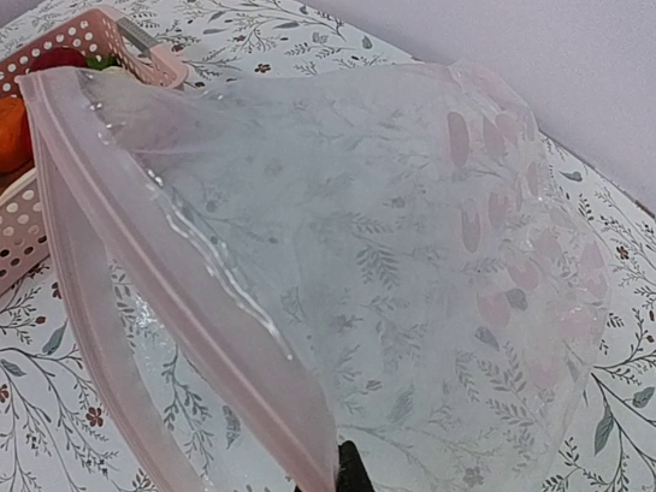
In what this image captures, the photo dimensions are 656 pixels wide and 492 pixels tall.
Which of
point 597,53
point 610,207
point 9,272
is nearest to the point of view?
point 9,272

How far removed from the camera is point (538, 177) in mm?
344

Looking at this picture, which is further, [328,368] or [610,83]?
[610,83]

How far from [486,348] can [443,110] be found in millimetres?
226

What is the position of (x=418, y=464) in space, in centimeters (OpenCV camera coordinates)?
(5.7, 13.8, 22.9)

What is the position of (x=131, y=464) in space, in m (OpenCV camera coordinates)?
(-0.126, 0.140, 0.216)

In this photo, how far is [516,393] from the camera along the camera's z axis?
9.96 inches

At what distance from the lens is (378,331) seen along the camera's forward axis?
0.27 m

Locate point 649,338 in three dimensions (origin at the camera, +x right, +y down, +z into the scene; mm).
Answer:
(279, 80, 275)

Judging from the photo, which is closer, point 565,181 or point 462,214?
point 462,214

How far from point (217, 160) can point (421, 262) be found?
7.11 inches

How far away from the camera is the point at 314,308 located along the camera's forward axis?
0.909ft

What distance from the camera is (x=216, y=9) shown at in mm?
468

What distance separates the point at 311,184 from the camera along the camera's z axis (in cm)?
32.3

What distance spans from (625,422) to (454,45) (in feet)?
1.33

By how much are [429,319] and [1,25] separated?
0.82 m

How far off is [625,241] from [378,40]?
34.9 cm

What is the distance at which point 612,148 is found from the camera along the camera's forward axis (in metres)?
0.35

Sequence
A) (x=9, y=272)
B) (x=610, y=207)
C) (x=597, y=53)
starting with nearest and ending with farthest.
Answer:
1. (x=9, y=272)
2. (x=597, y=53)
3. (x=610, y=207)

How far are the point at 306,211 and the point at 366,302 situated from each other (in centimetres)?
8.4

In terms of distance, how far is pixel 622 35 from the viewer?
0.886 ft

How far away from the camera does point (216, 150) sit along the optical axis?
324 mm

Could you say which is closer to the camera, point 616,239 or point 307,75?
point 616,239
